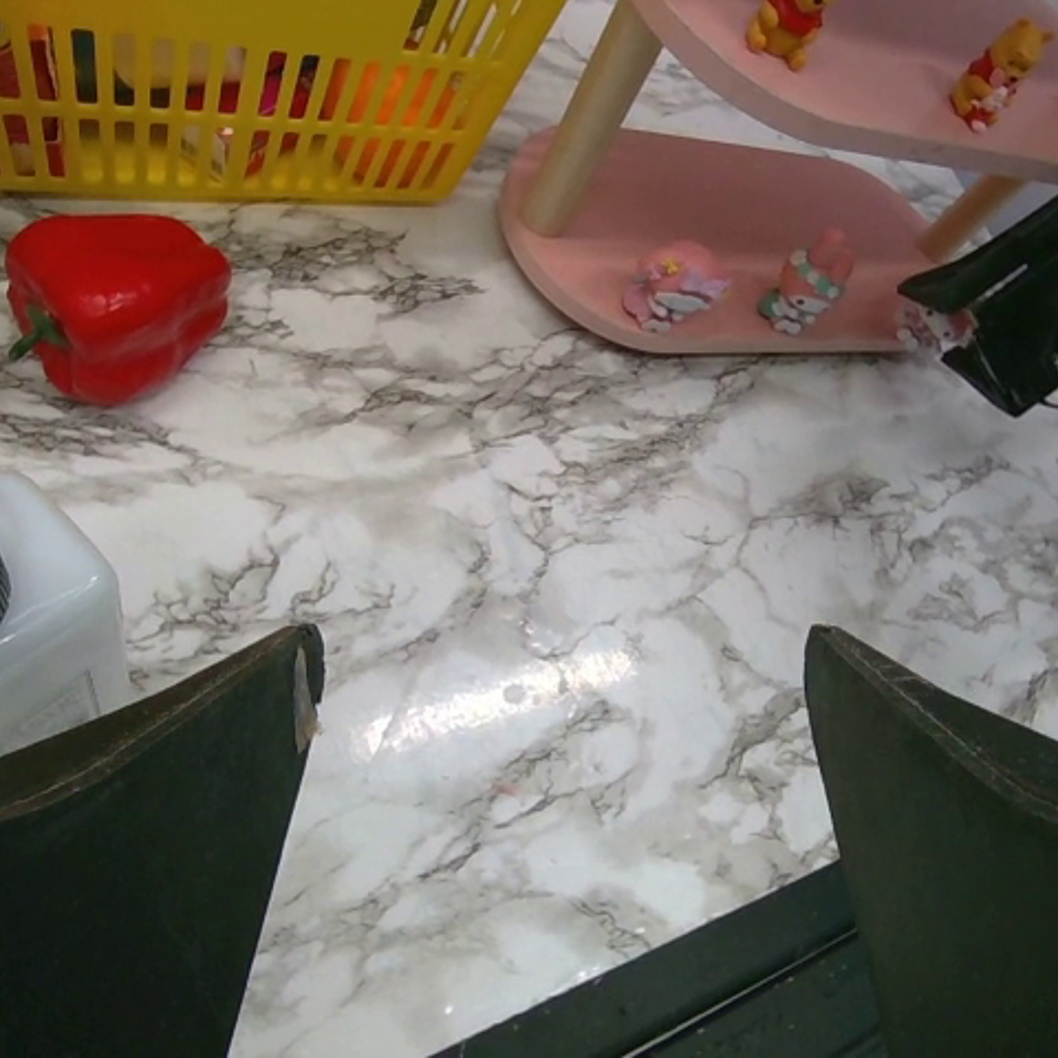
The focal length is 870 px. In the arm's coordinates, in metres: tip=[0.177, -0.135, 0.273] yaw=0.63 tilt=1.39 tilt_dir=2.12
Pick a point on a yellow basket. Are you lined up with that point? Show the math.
Yellow basket: at (366, 100)
Spot straight below the gripper: (327, 856)
Error right in the picture ≈ -0.044 m, ignoring height (the point only appears right of the landing spot because of the viewpoint)
Error up in the picture ≈ 0.345 m
Picture right, in the arm's axes = (cos(yaw), sin(yaw)) = (cos(0.63), sin(0.63)) = (0.808, 0.589)
Picture up, in the arm's axes = (-sin(yaw), cos(yaw)) = (-0.589, 0.808)
Move = error right · picture right + error up · picture up = -0.044 · (0.808, 0.589) + 0.345 · (-0.589, 0.808) = (-0.239, 0.253) m
Goal = tip + move = (0.177, -0.135) + (-0.239, 0.253) = (-0.062, 0.118) m
Distance to move = √((-0.239)² + 0.253²) = 0.348 m
Lined up (within 0.02 m)? 0.348 ≥ 0.02, so no
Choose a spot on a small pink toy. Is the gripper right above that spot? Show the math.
Small pink toy: at (682, 281)
Spot straight below the gripper: (327, 856)
Error right in the picture ≈ 0.139 m
Error up in the picture ≈ 0.304 m
Picture right, in the arm's axes = (cos(yaw), sin(yaw)) = (cos(0.63), sin(0.63)) = (0.808, 0.589)
Picture up, in the arm's axes = (-sin(yaw), cos(yaw)) = (-0.589, 0.808)
Move = error right · picture right + error up · picture up = 0.139 · (0.808, 0.589) + 0.304 · (-0.589, 0.808) = (-0.067, 0.328) m
Goal = tip + move = (0.177, -0.135) + (-0.067, 0.328) = (0.110, 0.193) m
Distance to move = √((-0.067)² + 0.328²) = 0.335 m
Lined up (within 0.02 m)? 0.335 ≥ 0.02, so no
